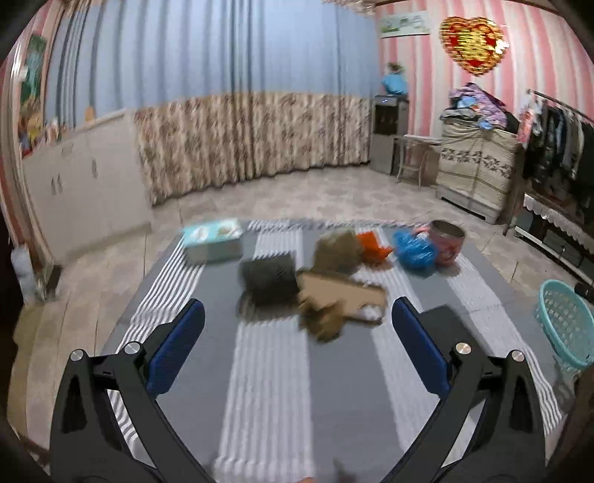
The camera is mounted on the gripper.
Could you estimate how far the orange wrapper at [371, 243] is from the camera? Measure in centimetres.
Approx. 38.7 centimetres
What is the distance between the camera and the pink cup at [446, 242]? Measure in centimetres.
Approx. 34.7 centimetres
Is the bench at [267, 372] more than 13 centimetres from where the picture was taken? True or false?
True
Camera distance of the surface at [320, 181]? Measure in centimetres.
Approx. 237.5 centimetres
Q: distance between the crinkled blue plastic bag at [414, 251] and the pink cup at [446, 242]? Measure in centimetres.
Approx. 6.5 centimetres
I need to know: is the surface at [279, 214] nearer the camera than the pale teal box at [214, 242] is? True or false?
False
